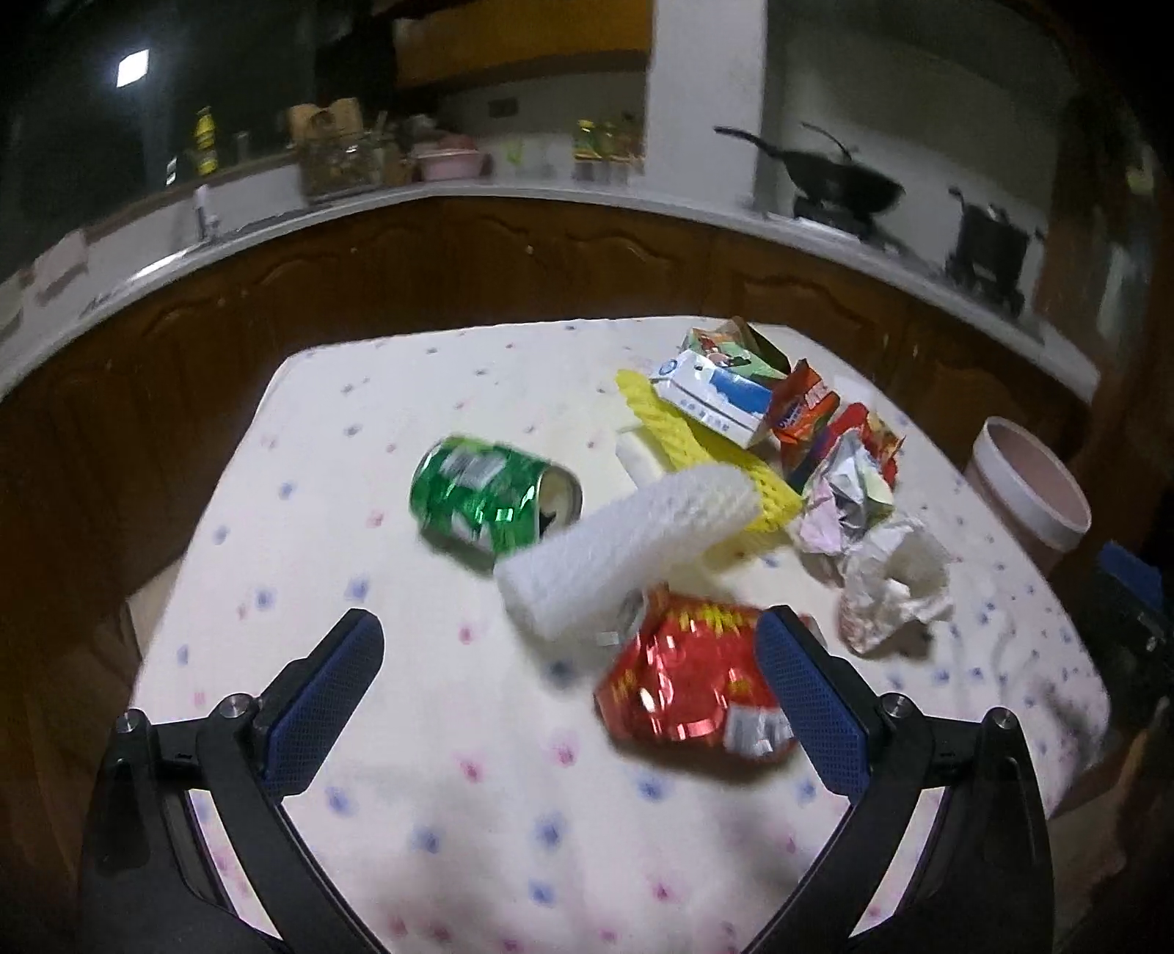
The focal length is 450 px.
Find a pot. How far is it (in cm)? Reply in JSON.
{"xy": [845, 183], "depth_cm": 75.1}
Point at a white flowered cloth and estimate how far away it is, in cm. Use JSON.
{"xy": [475, 813], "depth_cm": 14.1}
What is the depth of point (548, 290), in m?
1.197
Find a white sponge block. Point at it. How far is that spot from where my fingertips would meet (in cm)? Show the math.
Where the fingertips would meet: pixel (566, 599), depth ≈ 13.1 cm
White sponge block: pixel (569, 584), depth ≈ 16.1 cm
Ahead = object depth - fingertip depth = 16.1 - 13.1 = 3.0 cm
Right of the fingertips ≈ 0.1 cm
Down from the fingertips ≈ 0.3 cm
Distance = √(ahead² + right² + down²) = √(3.0² + 0.1² + 0.3²) = 3.0 cm
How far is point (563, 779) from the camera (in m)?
0.159
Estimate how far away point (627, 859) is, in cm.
12.9
